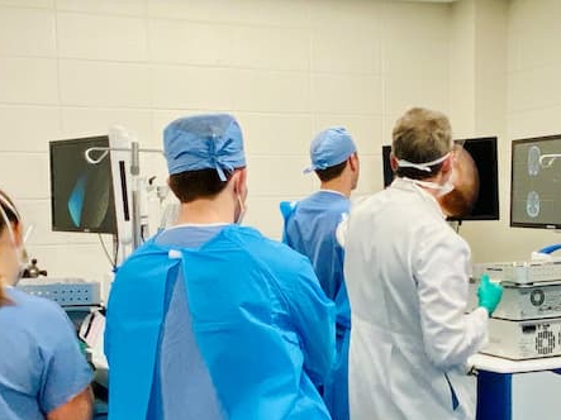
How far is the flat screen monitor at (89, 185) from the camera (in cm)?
327.5
